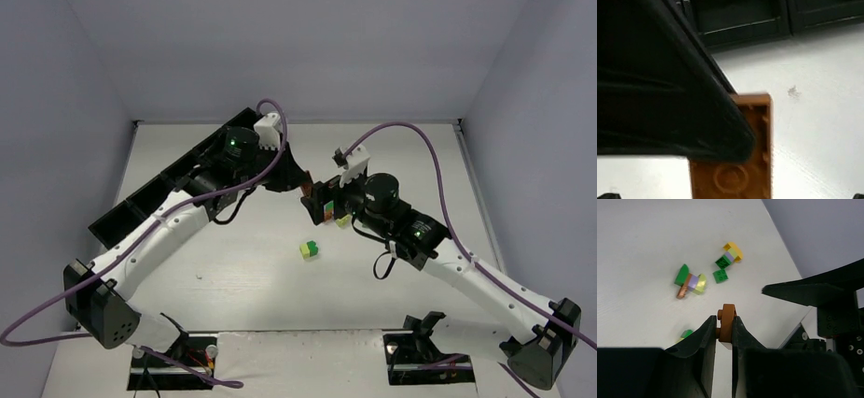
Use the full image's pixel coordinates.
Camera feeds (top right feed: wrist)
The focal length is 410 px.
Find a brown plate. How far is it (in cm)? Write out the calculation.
Location: (733, 176)
Edge pixels: (690, 171), (772, 171)
Apparent span = 772 - 690 = 82 px
Actual span: about 3.1 cm
Distance = focal length * actual span / apparent span = 410 * 3.1 / 82 = 15.5 cm
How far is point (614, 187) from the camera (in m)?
0.46
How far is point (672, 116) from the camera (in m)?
0.13
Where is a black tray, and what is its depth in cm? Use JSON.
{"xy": [831, 12], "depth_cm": 48.6}
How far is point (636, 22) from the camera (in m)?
0.11
